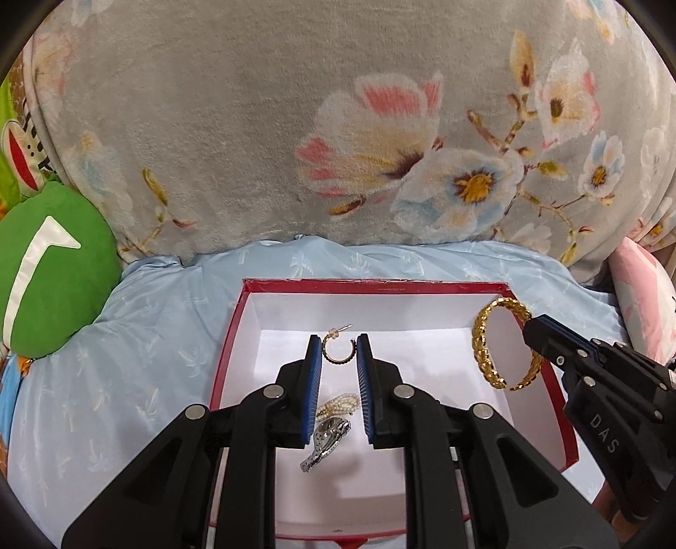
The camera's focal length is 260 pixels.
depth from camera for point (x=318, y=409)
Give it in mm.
247
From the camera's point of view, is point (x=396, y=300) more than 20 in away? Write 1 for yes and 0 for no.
0
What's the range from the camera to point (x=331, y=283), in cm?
28.1
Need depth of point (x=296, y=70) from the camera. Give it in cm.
20.8
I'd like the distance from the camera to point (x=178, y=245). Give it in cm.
39.7
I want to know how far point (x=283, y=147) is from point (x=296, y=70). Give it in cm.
10.1
